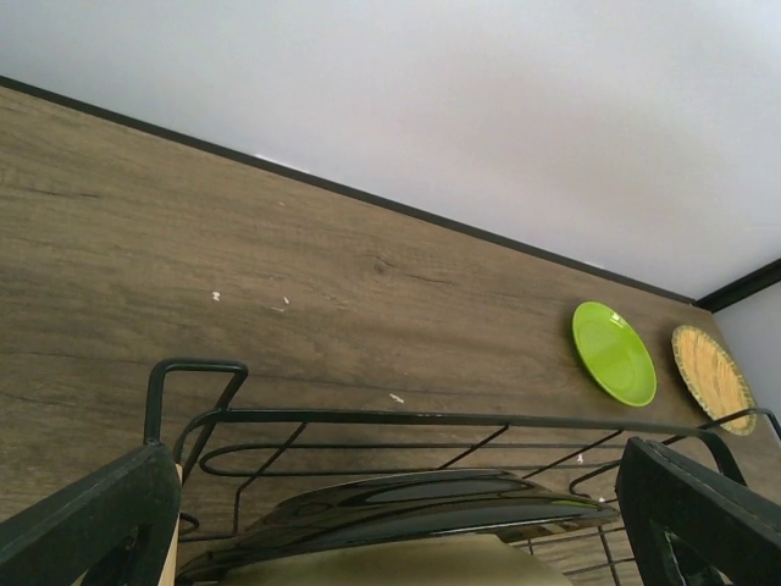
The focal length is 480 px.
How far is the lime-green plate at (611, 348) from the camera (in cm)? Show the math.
Real size ~ 15.1 cm
Opposite edges: (578, 307), (650, 402)
Size in the image = sqrt((650 - 578)**2 + (402 - 307)**2) = 119 px
Distance = focal length * real size / size in the image = 480 * 15.1 / 119 = 60.9 cm
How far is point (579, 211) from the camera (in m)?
0.68
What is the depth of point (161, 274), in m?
0.39
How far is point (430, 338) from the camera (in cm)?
50.1
